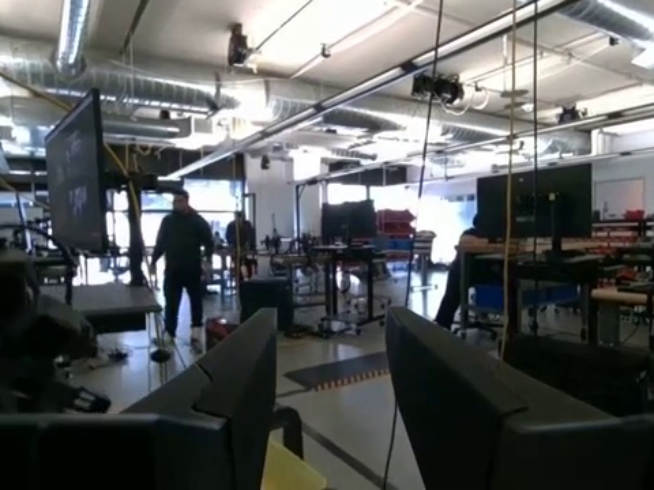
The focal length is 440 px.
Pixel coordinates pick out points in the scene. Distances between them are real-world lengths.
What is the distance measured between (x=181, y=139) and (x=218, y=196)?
2.709 ft

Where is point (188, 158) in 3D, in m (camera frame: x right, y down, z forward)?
(-1.740, -1.084, 5.402)

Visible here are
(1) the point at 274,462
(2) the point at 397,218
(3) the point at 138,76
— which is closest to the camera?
(1) the point at 274,462

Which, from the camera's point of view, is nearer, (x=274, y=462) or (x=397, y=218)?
(x=274, y=462)

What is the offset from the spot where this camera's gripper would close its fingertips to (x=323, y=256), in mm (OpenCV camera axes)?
(-49, 102, 4526)

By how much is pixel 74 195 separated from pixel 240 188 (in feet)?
14.394

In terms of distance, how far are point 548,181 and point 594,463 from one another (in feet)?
8.963

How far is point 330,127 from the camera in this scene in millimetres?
5244

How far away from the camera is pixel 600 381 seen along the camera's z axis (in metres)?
1.961

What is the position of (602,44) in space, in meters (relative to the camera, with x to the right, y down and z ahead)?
(2.629, -1.924, 4.379)

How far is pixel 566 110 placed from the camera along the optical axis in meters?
5.609

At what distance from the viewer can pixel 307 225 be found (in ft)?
18.024

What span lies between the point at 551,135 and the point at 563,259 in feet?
12.424

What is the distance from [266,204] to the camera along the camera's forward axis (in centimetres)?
546.4

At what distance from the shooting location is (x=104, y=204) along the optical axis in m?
0.966

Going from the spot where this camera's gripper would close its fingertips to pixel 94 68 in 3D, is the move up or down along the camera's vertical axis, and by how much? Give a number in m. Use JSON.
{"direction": "up", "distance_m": 1.627}

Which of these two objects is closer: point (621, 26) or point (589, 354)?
point (589, 354)

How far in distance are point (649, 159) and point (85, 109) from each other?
5930 mm

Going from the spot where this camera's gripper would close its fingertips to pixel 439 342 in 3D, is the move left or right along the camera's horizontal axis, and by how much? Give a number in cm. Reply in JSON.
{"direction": "right", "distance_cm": 1.9}

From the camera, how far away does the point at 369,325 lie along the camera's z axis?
4878 mm

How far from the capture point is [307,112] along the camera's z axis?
465.2 centimetres

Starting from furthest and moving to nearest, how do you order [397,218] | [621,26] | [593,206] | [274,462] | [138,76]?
[397,218], [138,76], [621,26], [593,206], [274,462]

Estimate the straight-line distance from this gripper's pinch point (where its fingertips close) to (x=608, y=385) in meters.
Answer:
2.265

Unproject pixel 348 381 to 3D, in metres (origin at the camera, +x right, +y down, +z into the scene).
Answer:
(0.146, 0.988, 3.189)

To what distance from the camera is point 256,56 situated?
4.273 metres

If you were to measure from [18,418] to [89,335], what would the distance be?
0.451 meters

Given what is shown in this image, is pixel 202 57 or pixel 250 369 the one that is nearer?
pixel 250 369
